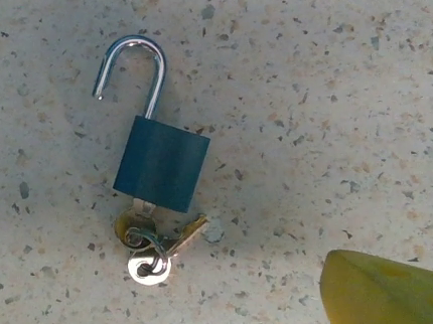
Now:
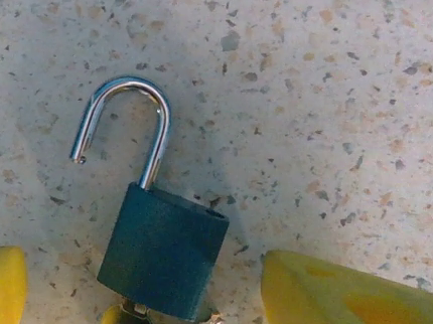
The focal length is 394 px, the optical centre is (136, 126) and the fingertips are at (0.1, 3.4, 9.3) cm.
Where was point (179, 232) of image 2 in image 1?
[175, 148]
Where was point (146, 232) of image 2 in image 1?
[150, 149]
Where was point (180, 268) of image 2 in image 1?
[177, 173]
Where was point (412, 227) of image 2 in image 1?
[345, 145]
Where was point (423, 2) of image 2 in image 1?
out of view
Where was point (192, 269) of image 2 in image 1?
[186, 174]
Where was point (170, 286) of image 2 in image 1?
[169, 187]
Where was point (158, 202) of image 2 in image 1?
[158, 126]
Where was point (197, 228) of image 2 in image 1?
[188, 145]
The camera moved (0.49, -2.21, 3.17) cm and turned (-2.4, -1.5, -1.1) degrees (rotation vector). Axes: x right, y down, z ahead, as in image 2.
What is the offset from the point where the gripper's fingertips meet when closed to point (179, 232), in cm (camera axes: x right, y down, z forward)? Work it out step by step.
Same point in image 1: (175, 148)
Lens distortion: small
Corrected for the turn = (175, 148) rotated by (2.4, 1.5, 1.1) degrees = (185, 132)
Disparity in y = 132 − 232 = -100 px
Pixels from centre = 132 − 126 = 6 px
Depth = (focal length × move down − pixels from centre × move ahead) / disparity = (394 × (-2.21) − 6 × 3.17) / (-100) = (-870.74 − 19.02) / (-100) = -889.76 / (-100) = 8.9 cm
Right of the camera = (x − centre x) × depth / focal length = (179 − 136) × 8.9 / 394 = 1.0 cm
Down from the camera = (y − centre y) × depth / focal length = (232 − 126) × 8.9 / 394 = 2.4 cm
Offset = (right, down, depth) − fingertips = (1.0, 2.4, 8.9) − (0.1, 3.4, 9.3) = (0.9, -1.0, -0.4) cm
If I closed now, would that point be between the fingertips? maybe
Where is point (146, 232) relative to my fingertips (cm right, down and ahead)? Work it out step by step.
Same point in image 1: (150, 149)
Lens distortion: small
Corrected for the turn = (150, 149) rotated by (2.4, 1.5, 1.1) degrees = (160, 133)
Disparity in y = 133 − 232 = -99 px
Pixels from centre = 133 − 126 = 7 px
Depth = (focal length × move down − pixels from centre × move ahead) / disparity = (394 × (-2.21) − 7 × 3.17) / (-99) = (-870.74 − 22.19) / (-99) = -892.93 / (-99) = 9.0 cm
Right of the camera = (x − centre x) × depth / focal length = (146 − 136) × 9.0 / 394 = 0.2 cm
Down from the camera = (y − centre y) × depth / focal length = (232 − 126) × 9.0 / 394 = 2.4 cm
Offset = (right, down, depth) − fingertips = (0.2, 2.4, 9.0) − (0.1, 3.4, 9.3) = (0.1, -1.0, -0.3) cm
If I closed now, would that point be between the fingertips? yes
